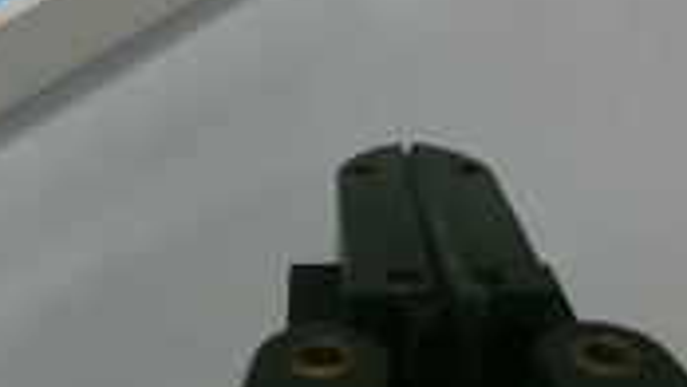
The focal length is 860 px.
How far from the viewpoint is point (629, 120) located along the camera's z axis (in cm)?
20.0

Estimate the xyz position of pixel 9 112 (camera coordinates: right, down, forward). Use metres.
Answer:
(-0.083, -0.020, 0.212)

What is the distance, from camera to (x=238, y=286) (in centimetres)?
18.7

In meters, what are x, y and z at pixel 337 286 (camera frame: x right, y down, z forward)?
(-0.001, 0.010, 0.090)

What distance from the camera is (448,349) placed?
8.2 cm

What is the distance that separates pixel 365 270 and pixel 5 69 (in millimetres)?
145

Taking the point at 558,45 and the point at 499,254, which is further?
the point at 558,45

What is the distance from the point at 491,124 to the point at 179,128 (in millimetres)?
75

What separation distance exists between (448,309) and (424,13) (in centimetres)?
14.8

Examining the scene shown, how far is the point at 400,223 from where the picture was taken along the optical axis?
0.094 metres

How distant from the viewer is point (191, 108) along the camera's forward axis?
0.209m

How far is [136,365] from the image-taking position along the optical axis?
18.1 cm

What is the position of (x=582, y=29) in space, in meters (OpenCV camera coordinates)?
(0.060, -0.041, 0.213)

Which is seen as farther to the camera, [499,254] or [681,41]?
[681,41]

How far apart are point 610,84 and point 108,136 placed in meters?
0.121

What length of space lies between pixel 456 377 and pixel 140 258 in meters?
0.124

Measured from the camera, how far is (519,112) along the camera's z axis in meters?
0.203

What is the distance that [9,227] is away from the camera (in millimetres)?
197

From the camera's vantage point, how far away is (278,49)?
8.50 inches
